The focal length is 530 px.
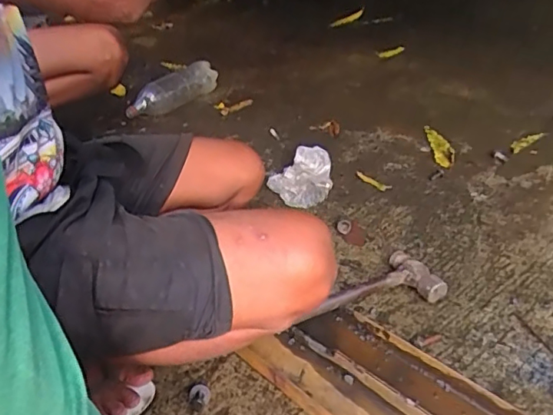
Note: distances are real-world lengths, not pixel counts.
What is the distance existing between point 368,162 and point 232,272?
30.44 inches

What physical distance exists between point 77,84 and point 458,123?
0.993 m

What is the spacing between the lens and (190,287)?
0.513 m

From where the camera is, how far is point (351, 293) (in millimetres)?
796

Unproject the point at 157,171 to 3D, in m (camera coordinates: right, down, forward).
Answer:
(-0.180, -0.054, 0.799)

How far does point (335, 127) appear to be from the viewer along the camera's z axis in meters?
1.370

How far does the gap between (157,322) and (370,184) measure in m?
0.722

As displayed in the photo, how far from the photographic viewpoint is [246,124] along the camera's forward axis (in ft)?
4.709

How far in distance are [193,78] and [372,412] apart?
48.97 inches

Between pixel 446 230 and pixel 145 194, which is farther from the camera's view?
pixel 446 230

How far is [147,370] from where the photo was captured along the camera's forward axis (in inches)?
29.45

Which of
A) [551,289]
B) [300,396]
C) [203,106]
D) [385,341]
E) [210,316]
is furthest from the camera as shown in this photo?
[203,106]

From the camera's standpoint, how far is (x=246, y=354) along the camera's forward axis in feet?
2.526

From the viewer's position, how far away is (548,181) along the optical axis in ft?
3.657

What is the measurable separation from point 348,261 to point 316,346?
0.706ft

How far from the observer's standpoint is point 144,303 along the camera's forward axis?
51.0 cm

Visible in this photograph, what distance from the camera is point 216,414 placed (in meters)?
0.707

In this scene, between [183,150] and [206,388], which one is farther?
[183,150]

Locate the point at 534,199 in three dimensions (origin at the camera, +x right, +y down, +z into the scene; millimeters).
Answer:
(522, -16, 1072)

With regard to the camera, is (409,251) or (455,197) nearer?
(409,251)

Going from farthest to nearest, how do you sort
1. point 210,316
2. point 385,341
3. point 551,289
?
point 551,289 > point 385,341 > point 210,316

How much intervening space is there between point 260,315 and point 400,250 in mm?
490

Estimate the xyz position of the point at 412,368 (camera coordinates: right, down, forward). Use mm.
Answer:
(188, 223, 733)
